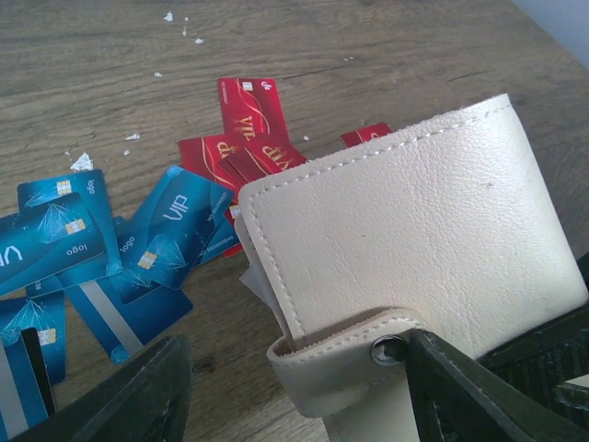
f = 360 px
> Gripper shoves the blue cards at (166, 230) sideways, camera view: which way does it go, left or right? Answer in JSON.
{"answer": "left"}
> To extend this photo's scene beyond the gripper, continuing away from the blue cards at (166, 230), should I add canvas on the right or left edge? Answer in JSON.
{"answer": "right"}
